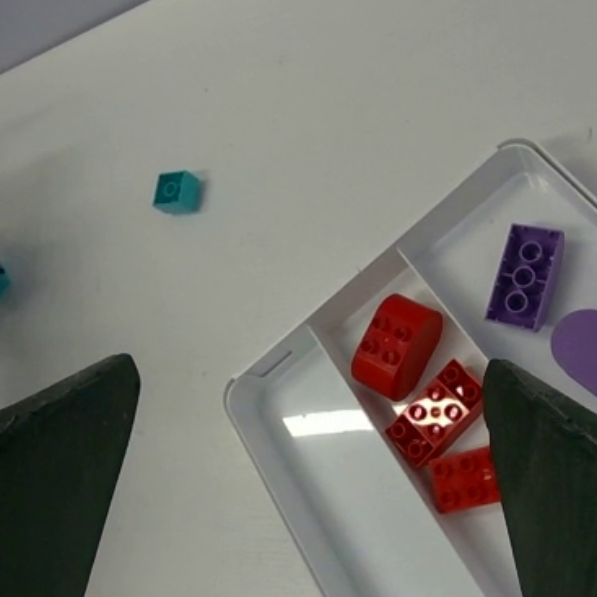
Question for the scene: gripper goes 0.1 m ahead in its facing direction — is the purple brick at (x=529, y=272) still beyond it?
yes
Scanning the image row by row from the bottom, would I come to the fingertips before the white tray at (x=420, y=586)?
No.
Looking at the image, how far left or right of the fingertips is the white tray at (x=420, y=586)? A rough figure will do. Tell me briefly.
Maybe 0.06 m right.
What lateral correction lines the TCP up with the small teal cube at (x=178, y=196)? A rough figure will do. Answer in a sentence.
That's 0.13 m left.
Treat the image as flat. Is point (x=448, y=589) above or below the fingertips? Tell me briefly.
Point (x=448, y=589) appears below the fingertips in the image.
